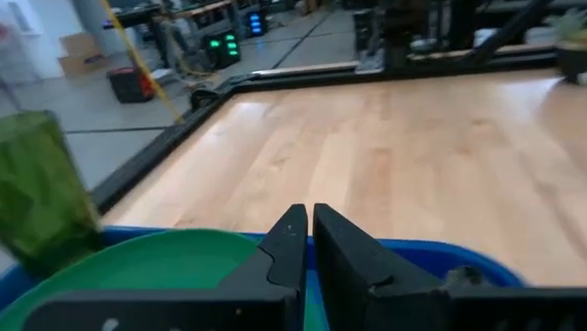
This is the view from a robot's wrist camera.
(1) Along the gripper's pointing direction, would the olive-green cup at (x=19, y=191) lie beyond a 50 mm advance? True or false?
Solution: True
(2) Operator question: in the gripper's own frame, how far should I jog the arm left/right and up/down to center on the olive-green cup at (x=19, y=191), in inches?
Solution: Left by 8.0 in; down by 1.8 in
